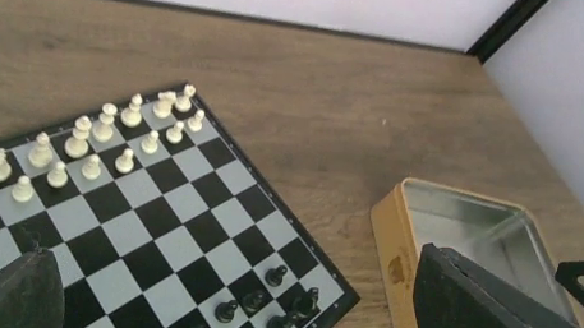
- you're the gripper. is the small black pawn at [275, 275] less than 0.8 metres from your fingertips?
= Yes.
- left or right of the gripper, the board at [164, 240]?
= left
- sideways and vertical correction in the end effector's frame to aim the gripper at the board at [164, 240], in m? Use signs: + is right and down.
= (-0.062, 0.214)
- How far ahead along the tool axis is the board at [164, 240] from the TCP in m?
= 0.259
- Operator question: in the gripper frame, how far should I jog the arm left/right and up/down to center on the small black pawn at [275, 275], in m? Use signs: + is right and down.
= (0.033, 0.249)
